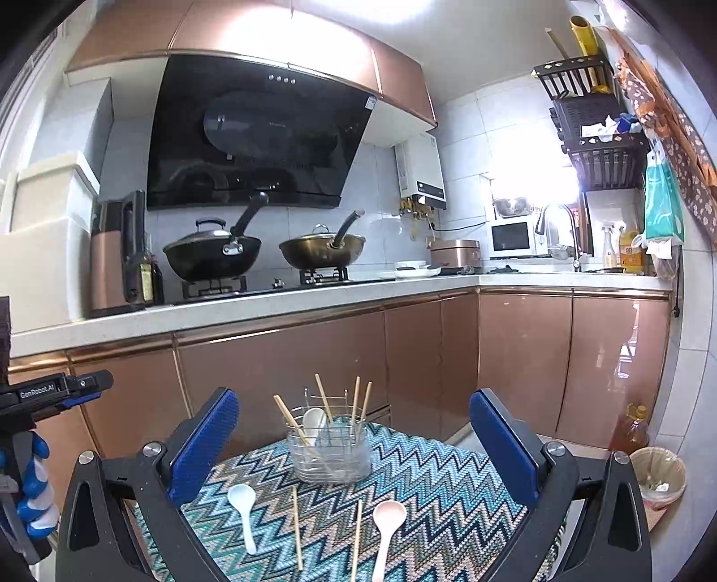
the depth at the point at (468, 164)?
63.0 in.
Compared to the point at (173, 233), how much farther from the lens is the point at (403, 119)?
10.4 in.
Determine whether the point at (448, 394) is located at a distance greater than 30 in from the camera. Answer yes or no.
Yes.
